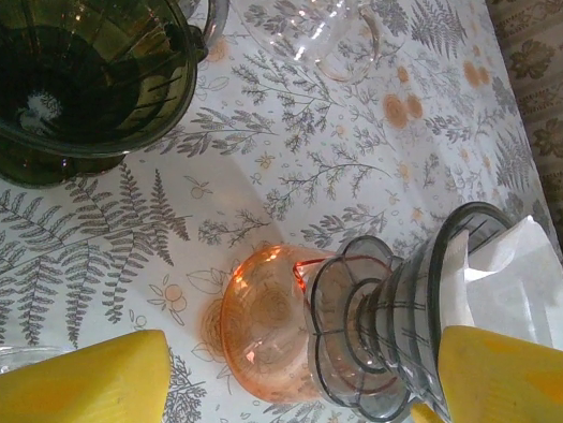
Input: Along the image's horizontal, which way should someone push the pink cup to move it toward the dripper, right or left?
1: left
2: right
Output: 2
Input: Moving at the same steady speed straight from the camera, which could the gripper reach last, the dripper or the pink cup?
1: the pink cup
2: the dripper
Output: 1
Input: Bucketing x into two bins where bin 0 is the left half, which does the dripper fall in, column 0 or column 1?
1: column 0
2: column 1
Output: 2
Input: For an observer way out past the dripper and the pink cup, facing the camera, which would be the background object, the pink cup or the dripper?
1: the pink cup
2: the dripper
Output: 2
Input: Which side of the filter, left or right as the camera sees it, would you poke so that it slides closer to the pink cup?
1: right
2: left
Output: 1
